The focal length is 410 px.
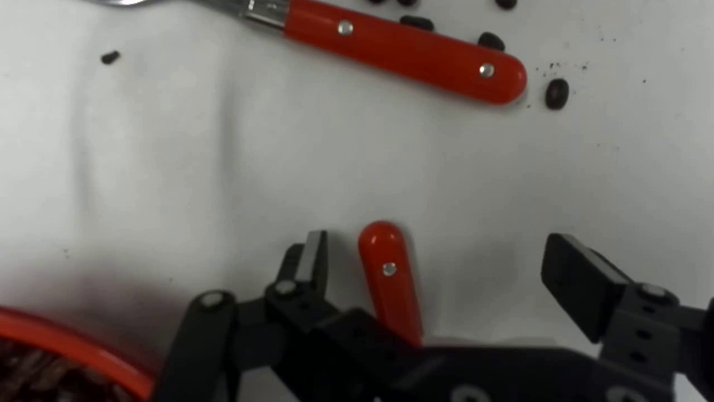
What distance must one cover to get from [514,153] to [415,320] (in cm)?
7.5

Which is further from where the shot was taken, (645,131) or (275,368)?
(645,131)

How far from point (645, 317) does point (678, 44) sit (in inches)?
4.71

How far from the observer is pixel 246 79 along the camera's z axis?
0.471 ft

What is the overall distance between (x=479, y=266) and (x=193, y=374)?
0.12 m

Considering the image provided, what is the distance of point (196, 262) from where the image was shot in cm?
15.4

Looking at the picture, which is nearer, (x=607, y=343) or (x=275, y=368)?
(x=607, y=343)

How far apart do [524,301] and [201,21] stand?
164 mm

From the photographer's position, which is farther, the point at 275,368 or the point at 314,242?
the point at 314,242

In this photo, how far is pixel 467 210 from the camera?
0.529ft

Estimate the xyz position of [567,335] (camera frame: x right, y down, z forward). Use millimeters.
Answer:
(91, 58, 176)

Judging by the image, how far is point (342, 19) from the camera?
131 mm

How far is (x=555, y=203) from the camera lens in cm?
16.5

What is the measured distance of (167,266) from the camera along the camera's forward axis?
6.02 inches

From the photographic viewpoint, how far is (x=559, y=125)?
0.521 ft

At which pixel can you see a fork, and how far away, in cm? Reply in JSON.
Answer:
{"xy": [401, 53], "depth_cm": 13.4}

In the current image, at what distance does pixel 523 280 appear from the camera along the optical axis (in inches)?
6.67

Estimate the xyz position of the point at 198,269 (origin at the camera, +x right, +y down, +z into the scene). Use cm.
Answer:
(-6.0, 2.6, 15.4)
